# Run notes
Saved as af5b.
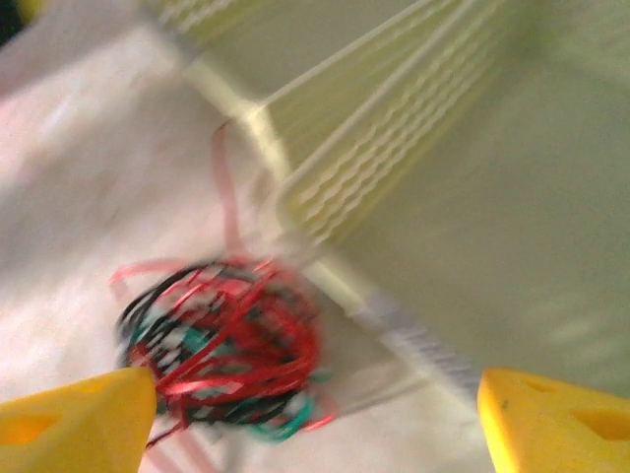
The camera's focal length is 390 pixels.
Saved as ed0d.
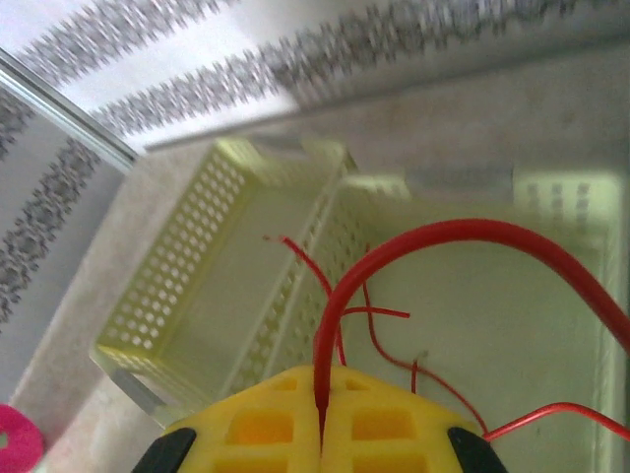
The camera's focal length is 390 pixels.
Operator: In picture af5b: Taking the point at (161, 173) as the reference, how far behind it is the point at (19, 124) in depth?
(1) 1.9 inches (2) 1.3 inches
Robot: (1) 1.9 inches
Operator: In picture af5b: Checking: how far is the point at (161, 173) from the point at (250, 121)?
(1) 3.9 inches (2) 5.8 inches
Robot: (1) 3.9 inches
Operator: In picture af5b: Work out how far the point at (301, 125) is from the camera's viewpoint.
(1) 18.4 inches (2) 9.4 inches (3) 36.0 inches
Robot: (2) 9.4 inches
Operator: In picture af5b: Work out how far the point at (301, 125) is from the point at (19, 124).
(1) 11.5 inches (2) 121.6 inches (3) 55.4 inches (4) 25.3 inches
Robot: (1) 11.5 inches
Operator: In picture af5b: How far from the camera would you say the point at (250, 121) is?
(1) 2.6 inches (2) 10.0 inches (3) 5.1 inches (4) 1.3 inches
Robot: (2) 10.0 inches
